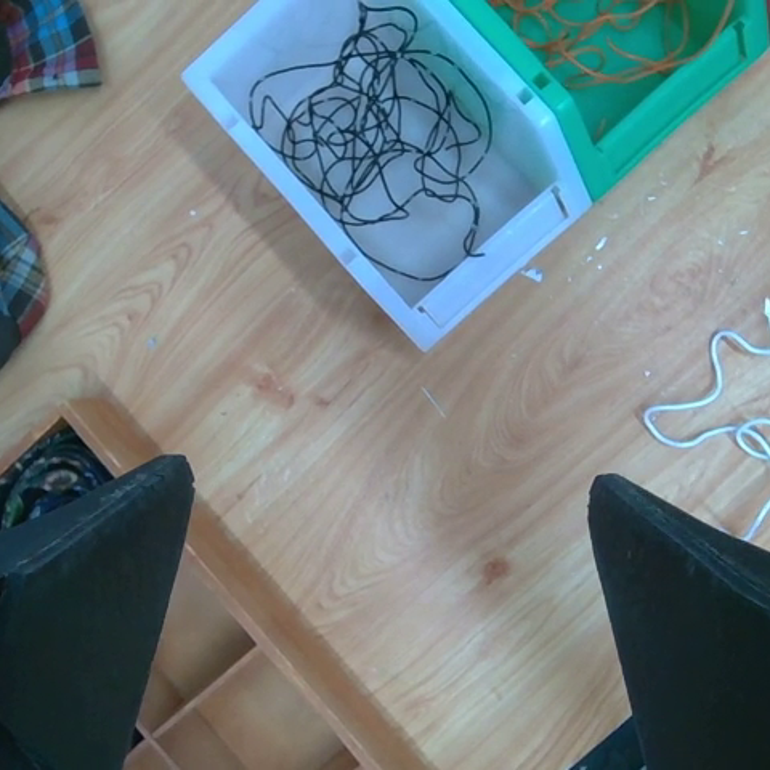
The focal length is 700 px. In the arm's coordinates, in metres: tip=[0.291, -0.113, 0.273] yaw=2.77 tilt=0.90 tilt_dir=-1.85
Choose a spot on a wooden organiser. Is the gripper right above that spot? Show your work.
Wooden organiser: pixel (230, 717)
Spot straight below the gripper: (443, 436)
Offset right in the image ≈ -0.127 m
Offset up in the image ≈ -0.174 m
Image right, in the arm's axes = (cos(yaw), sin(yaw)) = (cos(2.77), sin(2.77)) = (-0.932, 0.363)
Image up, in the arm's axes = (-sin(yaw), cos(yaw)) = (-0.363, -0.932)
Move = offset right * image right + offset up * image up = -0.127 * (-0.932, 0.363) + (-0.174) * (-0.363, -0.932) = (0.182, 0.116) m
Goal = tip + move = (0.291, -0.113) + (0.182, 0.116) = (0.473, 0.003) m
Length of the move = sqrt(0.182^2 + 0.116^2) = 0.216 m
Lined up (within 0.02 m)? 0.216 >= 0.02, so no
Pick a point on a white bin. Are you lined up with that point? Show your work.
White bin: pixel (291, 32)
Spot straight below the gripper: (443, 436)
Offset right in the image ≈ -0.078 m
Offset up in the image ≈ 0.207 m
Image right, in the arm's axes = (cos(yaw), sin(yaw)) = (cos(2.77), sin(2.77)) = (-0.932, 0.363)
Image up, in the arm's axes = (-sin(yaw), cos(yaw)) = (-0.363, -0.932)
Move = offset right * image right + offset up * image up = -0.078 * (-0.932, 0.363) + 0.207 * (-0.363, -0.932) = (-0.002, -0.221) m
Goal = tip + move = (0.291, -0.113) + (-0.002, -0.221) = (0.289, -0.334) m
Length of the move = sqrt((-0.002)^2 + (-0.221)^2) = 0.221 m
Lined up (within 0.02 m)? 0.221 >= 0.02, so no
